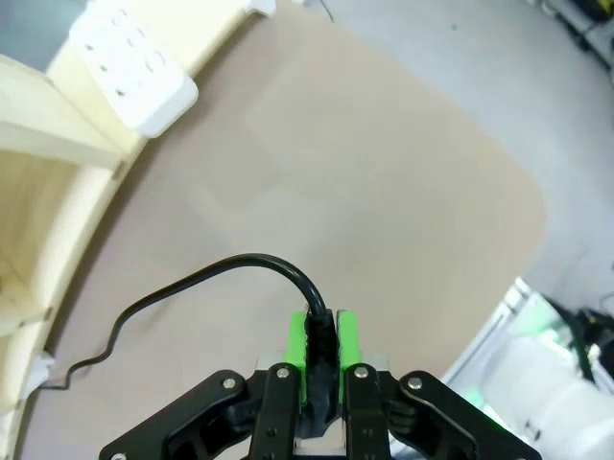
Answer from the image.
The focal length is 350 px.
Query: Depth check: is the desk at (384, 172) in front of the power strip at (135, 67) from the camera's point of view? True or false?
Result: False.
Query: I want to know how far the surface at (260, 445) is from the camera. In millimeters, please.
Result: ~73mm.
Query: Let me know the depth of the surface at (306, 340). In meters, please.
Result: ~0.128m.
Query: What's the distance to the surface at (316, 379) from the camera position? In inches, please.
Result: ~5.1in.
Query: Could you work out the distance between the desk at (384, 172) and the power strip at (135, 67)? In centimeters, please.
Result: ~26.3cm.
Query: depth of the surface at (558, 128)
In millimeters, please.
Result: ~1129mm.
